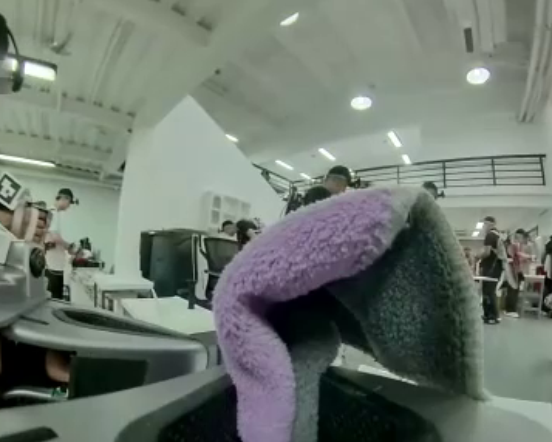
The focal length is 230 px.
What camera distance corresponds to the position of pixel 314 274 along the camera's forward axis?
59mm

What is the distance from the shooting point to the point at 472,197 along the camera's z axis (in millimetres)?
4406

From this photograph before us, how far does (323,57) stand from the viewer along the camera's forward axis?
435.4 centimetres

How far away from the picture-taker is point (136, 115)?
2747 mm

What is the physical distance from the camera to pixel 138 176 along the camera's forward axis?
106.73 inches

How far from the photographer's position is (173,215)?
3474 mm

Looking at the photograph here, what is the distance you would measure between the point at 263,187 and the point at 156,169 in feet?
8.003

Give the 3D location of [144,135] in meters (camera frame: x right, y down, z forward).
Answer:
(-1.666, -1.119, 2.728)

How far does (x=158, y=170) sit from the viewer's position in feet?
10.897

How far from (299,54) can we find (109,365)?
18.118 feet

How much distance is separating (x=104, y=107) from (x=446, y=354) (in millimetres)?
3777

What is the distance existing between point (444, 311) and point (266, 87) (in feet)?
20.038

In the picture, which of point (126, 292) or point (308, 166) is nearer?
point (126, 292)

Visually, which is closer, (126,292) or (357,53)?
(126,292)

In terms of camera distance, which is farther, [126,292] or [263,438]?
[126,292]

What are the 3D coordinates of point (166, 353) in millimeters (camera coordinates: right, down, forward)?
(-59, 68, 105)

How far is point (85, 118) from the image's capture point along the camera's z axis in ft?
8.051

